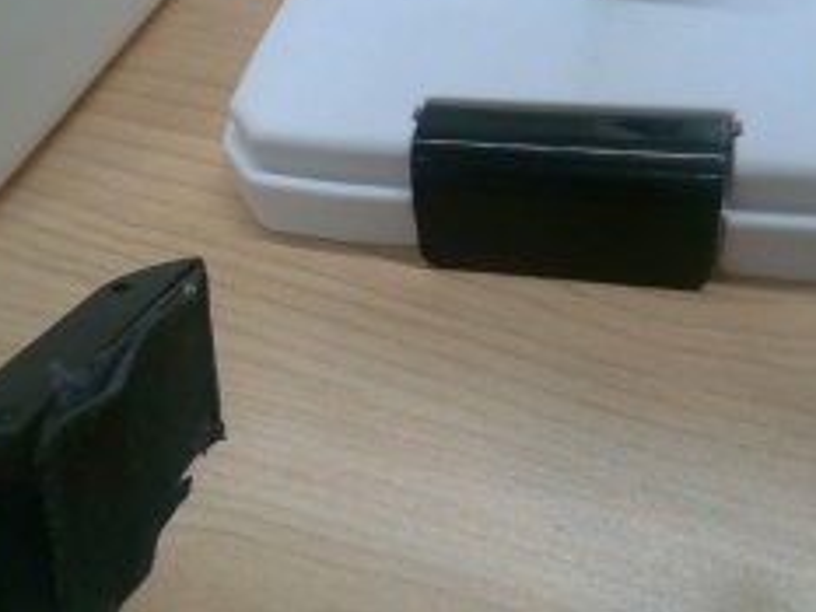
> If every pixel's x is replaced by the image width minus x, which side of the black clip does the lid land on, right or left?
Left
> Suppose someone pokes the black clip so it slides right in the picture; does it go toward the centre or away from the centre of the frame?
Away from the centre
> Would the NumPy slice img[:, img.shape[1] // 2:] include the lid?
Yes
